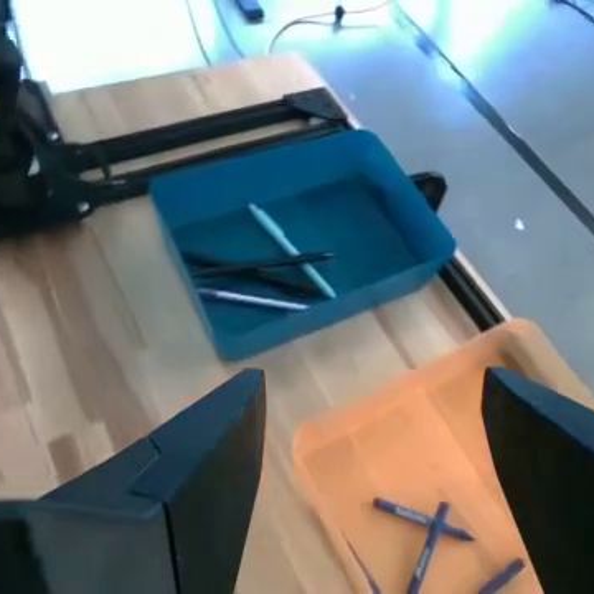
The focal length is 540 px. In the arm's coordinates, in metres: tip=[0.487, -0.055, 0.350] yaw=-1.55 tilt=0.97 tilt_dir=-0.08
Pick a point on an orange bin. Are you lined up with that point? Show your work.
Orange bin: pixel (454, 446)
Spot straight below the gripper: (276, 590)
Offset right in the picture ~ 0.155 m
Offset up in the picture ~ 0.119 m
Picture right, in the arm's axes = (cos(yaw), sin(yaw)) = (cos(-1.55), sin(-1.55)) = (0.021, -1.000)
Picture up, in the arm's axes = (-sin(yaw), cos(yaw)) = (1.000, 0.021)
Move = offset right * picture right + offset up * picture up = 0.155 * (0.021, -1.000) + 0.119 * (1.000, 0.021) = (0.122, -0.153) m
Goal = tip + move = (0.487, -0.055) + (0.122, -0.153) = (0.609, -0.208) m
Length of the move = sqrt(0.122**2 + (-0.153)**2) = 0.196 m
Lined up (within 0.02 m)? 0.196 >= 0.02, so no
